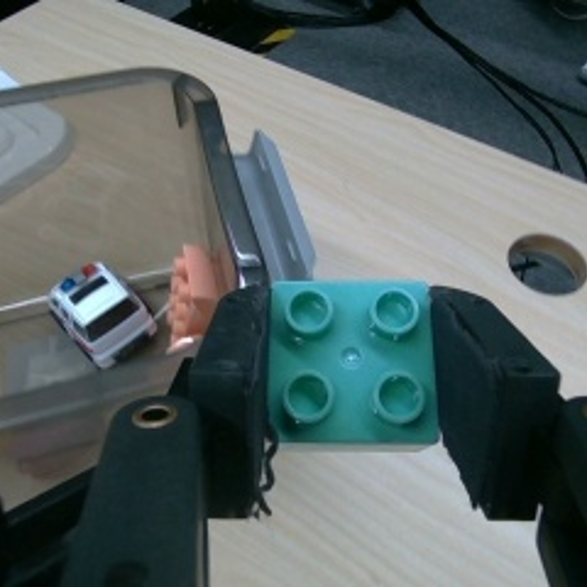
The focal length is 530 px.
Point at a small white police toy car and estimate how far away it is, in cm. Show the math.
Pixel: (99, 309)
Edges: (70, 276), (132, 349)
Size in the image = √((132 - 70)² + (349 - 276)²) = 96 px
Real size ≈ 5.0 cm
Depth = focal length × real size / size in the image = 530 × 5.0 / 96 = 27.6 cm
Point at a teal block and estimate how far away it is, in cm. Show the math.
Pixel: (350, 390)
Edges: (353, 282), (353, 446)
Size in the image = 446 - 282 = 164 px
Real size ≈ 3.1 cm
Depth = focal length × real size / size in the image = 530 × 3.1 / 164 = 10.0 cm
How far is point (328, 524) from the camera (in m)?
0.25
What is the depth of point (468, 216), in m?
0.36
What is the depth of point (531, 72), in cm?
151.0
